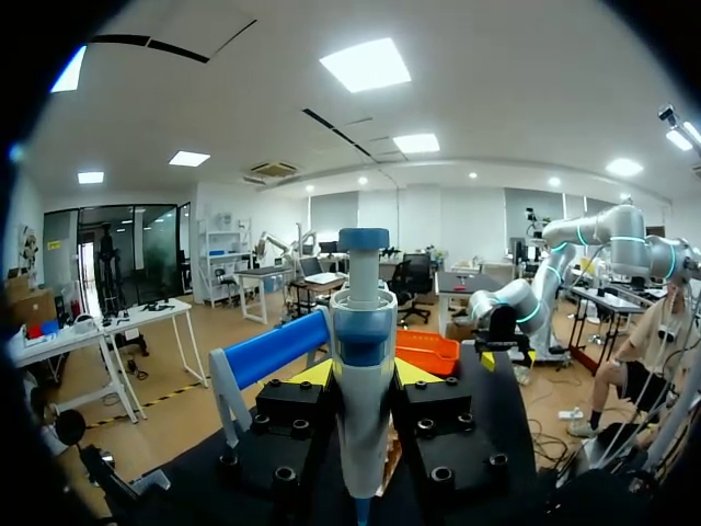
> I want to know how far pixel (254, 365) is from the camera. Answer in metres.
Looks like 0.33 m.
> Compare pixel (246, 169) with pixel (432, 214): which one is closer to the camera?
Pixel (246, 169), by the look of it.
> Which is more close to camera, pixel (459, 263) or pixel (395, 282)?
The nearer one is pixel (395, 282).
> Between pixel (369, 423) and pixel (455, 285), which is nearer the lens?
It's pixel (369, 423).
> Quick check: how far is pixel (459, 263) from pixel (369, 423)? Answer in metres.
It comes to 4.21 m.
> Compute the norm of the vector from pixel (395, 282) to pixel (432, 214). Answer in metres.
About 2.93 m.
